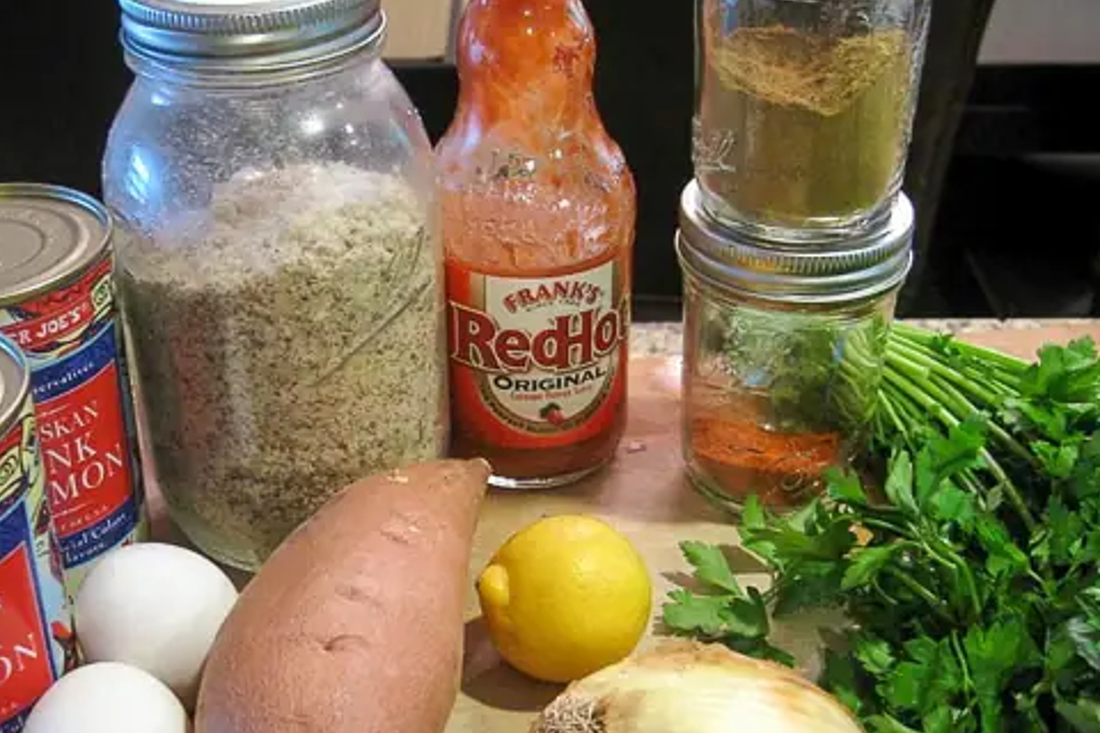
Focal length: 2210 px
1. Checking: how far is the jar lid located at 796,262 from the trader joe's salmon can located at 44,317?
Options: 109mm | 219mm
219mm
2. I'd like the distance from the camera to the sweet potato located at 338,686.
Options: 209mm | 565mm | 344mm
565mm
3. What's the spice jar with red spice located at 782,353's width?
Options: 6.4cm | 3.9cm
6.4cm
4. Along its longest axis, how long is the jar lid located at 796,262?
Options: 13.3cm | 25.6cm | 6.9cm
6.9cm
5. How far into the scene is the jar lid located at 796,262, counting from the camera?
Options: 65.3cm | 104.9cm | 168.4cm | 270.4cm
65.3cm
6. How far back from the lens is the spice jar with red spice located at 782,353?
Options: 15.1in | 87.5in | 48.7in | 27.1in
27.1in
